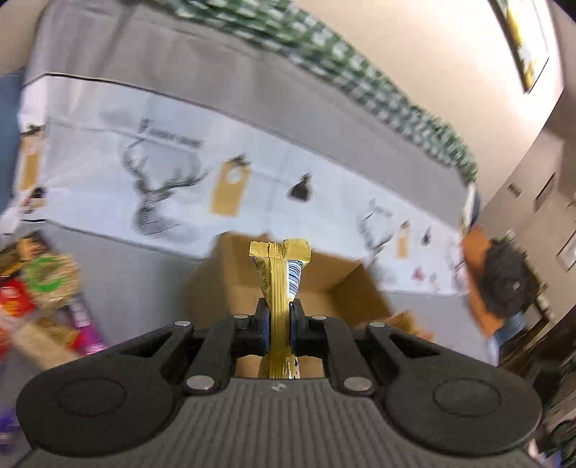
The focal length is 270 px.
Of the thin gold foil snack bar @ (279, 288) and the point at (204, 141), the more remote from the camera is the point at (204, 141).
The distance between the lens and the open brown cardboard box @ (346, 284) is 49.8 cm.
